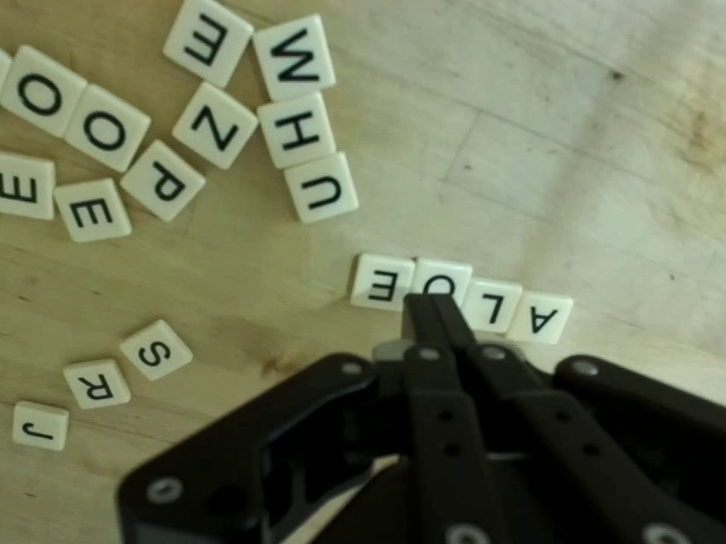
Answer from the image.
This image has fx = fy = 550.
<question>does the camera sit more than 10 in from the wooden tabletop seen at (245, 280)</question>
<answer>No.</answer>
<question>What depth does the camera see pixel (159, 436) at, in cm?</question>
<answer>21.3 cm.</answer>
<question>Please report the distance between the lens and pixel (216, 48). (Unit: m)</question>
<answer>0.146 m.</answer>
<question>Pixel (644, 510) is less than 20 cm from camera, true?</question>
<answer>Yes.</answer>
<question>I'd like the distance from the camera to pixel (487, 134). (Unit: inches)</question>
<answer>6.6 in.</answer>
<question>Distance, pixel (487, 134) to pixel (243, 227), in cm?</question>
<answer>8.0 cm.</answer>
